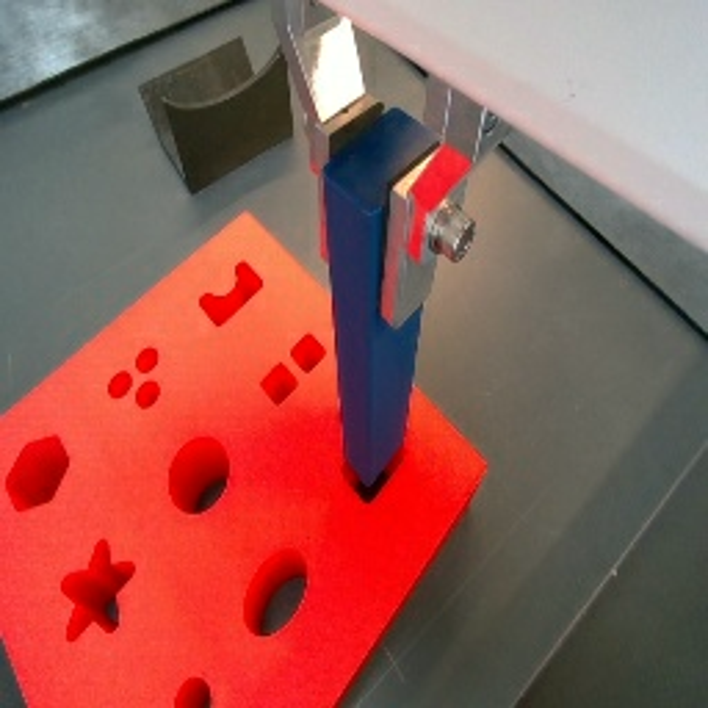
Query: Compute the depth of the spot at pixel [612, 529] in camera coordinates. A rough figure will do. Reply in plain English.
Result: The spot at pixel [612, 529] is at a depth of 282mm.
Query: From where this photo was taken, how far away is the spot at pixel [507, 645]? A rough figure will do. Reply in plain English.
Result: Seen from the camera, the spot at pixel [507, 645] lies at a depth of 255mm.
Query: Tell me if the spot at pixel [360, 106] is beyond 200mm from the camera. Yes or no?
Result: no
